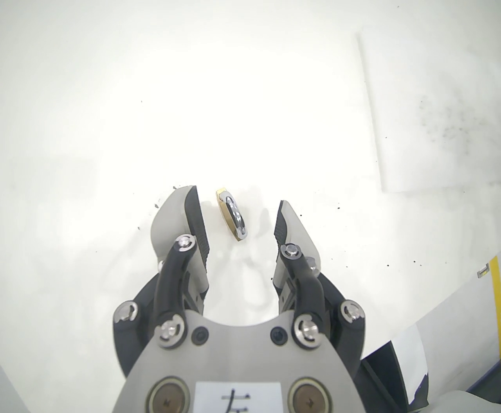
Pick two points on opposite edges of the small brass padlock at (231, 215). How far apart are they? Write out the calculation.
Real size ≈ 4.8 cm
Edge pixels: (220, 189), (242, 239)
Apparent size = √((242 - 220)² + (239 - 189)²) = 55 px
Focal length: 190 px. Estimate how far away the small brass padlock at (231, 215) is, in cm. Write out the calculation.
Distance = focal length × real size / apparent size = 190 × 4.8 / 55 = 16.6 cm
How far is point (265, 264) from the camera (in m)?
0.191
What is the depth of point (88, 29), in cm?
16.2
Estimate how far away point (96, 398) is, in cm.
16.6
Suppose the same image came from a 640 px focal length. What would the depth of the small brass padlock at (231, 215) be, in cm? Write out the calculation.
Distance = focal length × real size / apparent size = 640 × 4.8 / 55 = 55.9 cm
